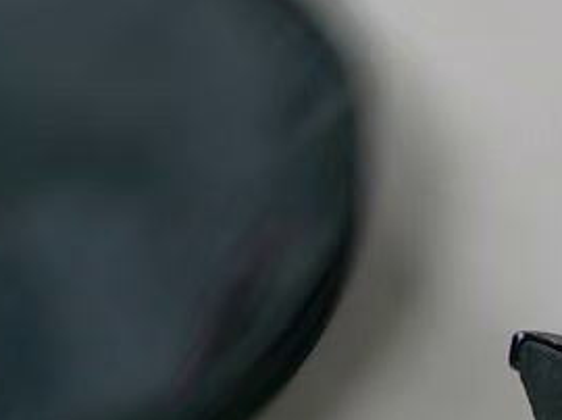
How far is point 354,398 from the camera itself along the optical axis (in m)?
0.17

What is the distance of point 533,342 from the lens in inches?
4.18

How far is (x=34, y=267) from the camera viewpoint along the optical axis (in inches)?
6.81

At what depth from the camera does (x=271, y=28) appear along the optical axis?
0.20m

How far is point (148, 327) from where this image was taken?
16.4 centimetres

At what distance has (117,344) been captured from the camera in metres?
0.16
